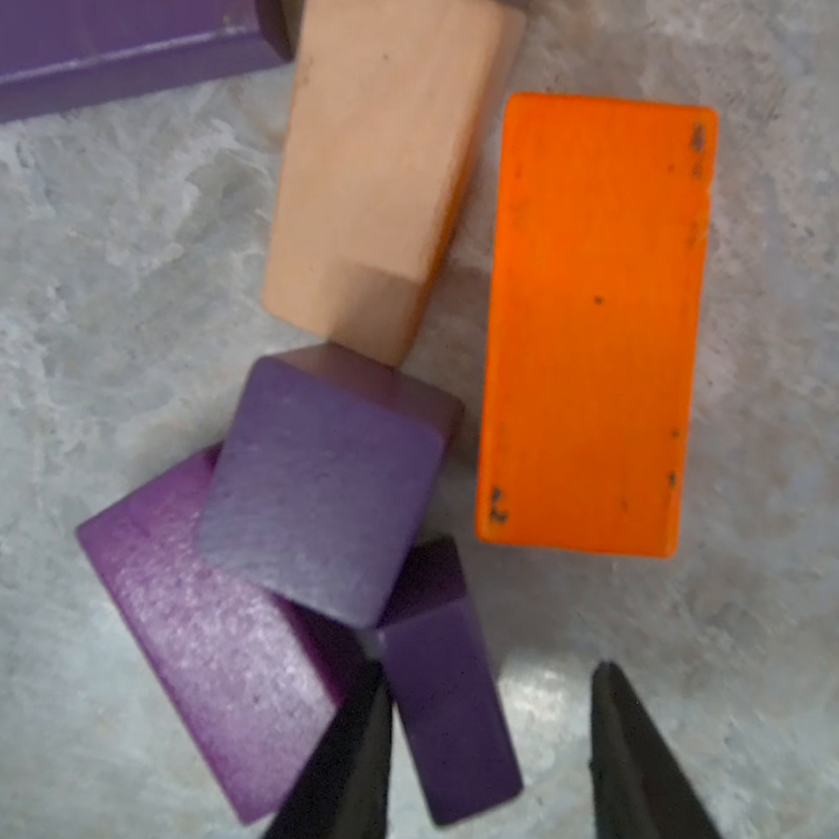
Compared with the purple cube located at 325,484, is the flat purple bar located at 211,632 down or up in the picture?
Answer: Down
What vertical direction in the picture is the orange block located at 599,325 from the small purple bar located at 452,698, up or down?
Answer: Up
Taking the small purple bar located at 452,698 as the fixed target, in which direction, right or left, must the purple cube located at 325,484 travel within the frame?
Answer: Right
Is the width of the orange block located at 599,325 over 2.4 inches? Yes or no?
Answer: No
